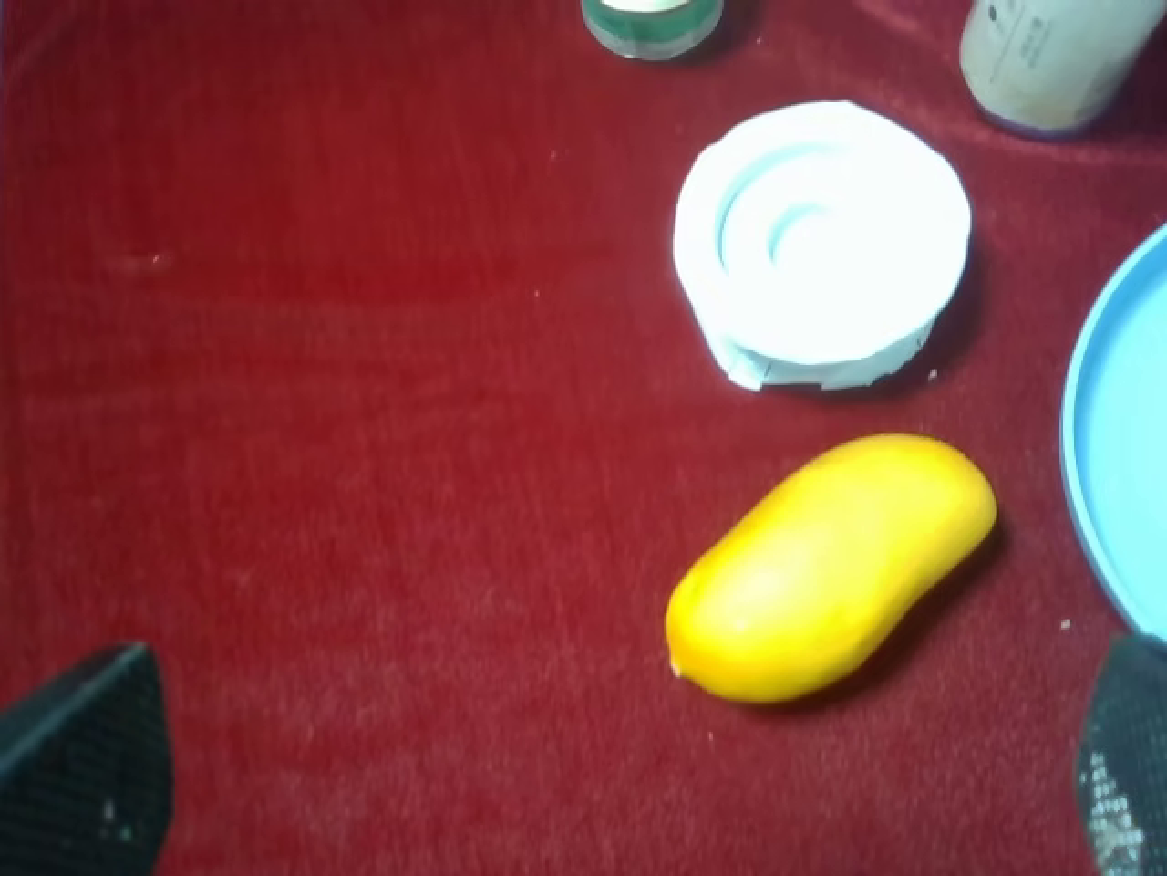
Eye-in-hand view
the yellow mango overall length: 114 mm
distance from camera to the light-blue plate: 399 mm
breadth of the yellow mango: 59 mm
